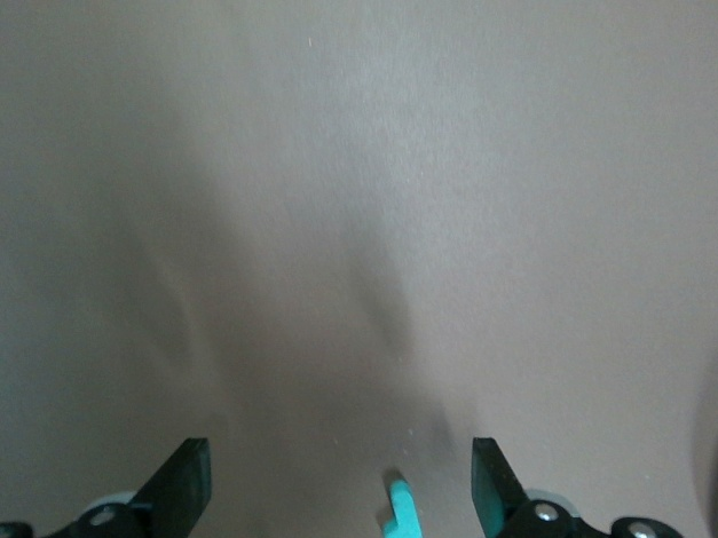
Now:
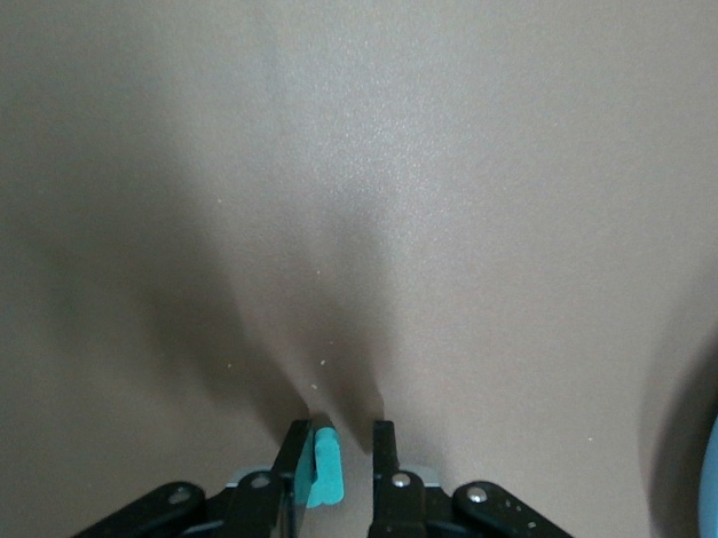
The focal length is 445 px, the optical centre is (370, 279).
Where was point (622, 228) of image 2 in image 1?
[656, 295]
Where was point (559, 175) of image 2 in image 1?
[595, 258]
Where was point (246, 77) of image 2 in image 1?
[330, 213]
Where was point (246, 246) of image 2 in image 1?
[341, 346]
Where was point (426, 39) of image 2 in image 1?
[471, 163]
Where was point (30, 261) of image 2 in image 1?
[178, 375]
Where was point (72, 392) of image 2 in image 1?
[216, 472]
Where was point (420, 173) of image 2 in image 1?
[477, 271]
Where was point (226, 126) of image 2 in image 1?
[317, 254]
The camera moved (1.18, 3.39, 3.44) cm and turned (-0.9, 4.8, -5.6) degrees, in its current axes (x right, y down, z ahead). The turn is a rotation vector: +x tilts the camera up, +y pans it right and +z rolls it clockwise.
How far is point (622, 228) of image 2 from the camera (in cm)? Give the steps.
Same point in image 1: (656, 295)
Lens distortion: small
Without the rotation = (656, 295) rotated by (0.9, -4.8, 5.6) degrees = (603, 312)
Disparity in y = 312 - 228 = 84 px
Pixels from centre = 312 - 279 = 33 px
Depth = (focal length * move down - pixels from centre * move ahead) / disparity = (445 * 3.39 - 33 * 3.44) / 84 = (1508.55 - 113.52) / 84 = 1395.03 / 84 = 16.6 cm
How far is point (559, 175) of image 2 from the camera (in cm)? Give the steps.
Same point in image 1: (595, 258)
Lens distortion: small
Without the rotation = (595, 258) rotated by (0.9, -4.8, 5.6) degrees = (551, 271)
Disparity in y = 271 - 175 = 96 px
Pixels from centre = 271 - 279 = -8 px
Depth = (focal length * move down - pixels from centre * move ahead) / disparity = (445 * 3.39 - (-8) * 3.44) / 96 = (1508.55 - (-27.52)) / 96 = 1536.07 / 96 = 16.0 cm
